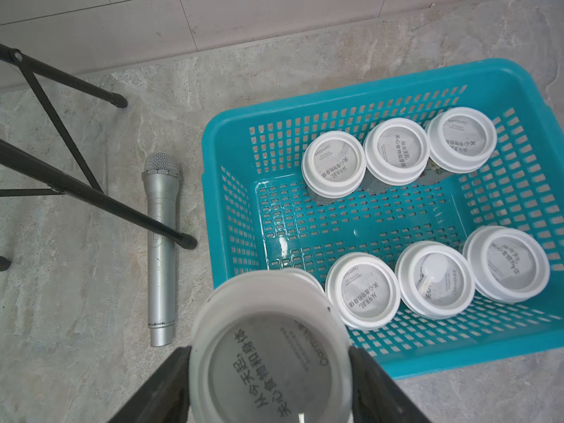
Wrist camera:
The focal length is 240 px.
Question: Ranking the spot at column 531, row 307 and the spot at column 292, row 59 by distance from the camera, which comes out farther?
Answer: It would be the spot at column 292, row 59.

Question: Taking the spot at column 348, row 226 as the reference, how far behind it is the spot at column 123, row 28 in depth?
Answer: Around 4.9 cm deeper.

Question: How much is the distance from the spot at column 11, row 249 to the spot at column 123, row 28?
Answer: I get 35.0 cm.

Question: Looking at this photo, what's the depth of the spot at column 154, row 385?
Answer: The camera is 6.8 cm from the spot at column 154, row 385.

Question: Depth to the spot at column 11, row 249, please.
Answer: 31.9 cm or so.

Question: please estimate depth for the spot at column 18, row 342
Answer: Roughly 28.8 cm.

Question: How far apart, point to point, are the spot at column 292, row 59 and the spot at column 348, row 226?
Answer: About 27.1 cm, straight-line.

